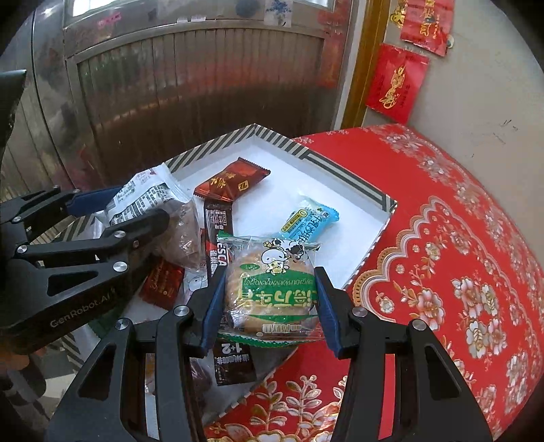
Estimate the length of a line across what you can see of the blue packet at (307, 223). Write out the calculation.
Real span ≈ 3.1 cm
Edge pixels: (293, 212), (320, 233)
Span in pixels = √((320 − 293)² + (233 − 212)²) = 34 px
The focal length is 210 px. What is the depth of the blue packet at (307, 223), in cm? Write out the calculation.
Distance from the camera = focal length × real span / span in pixels = 210 × 3.1 / 34 = 19.1 cm
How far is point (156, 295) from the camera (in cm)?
14.9
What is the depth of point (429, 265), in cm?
19.1
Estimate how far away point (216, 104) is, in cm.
42.0
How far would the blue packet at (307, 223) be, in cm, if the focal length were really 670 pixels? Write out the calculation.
Distance from the camera = focal length × real span / span in pixels = 670 × 3.1 / 34 = 61.1 cm
